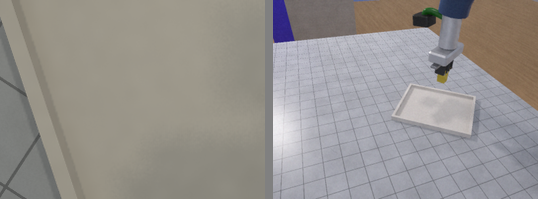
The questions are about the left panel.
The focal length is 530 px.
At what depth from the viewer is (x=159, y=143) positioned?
0.236 meters

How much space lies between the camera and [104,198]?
0.796ft

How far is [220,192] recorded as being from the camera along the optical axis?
0.776ft

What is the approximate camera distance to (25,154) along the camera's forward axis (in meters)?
0.247
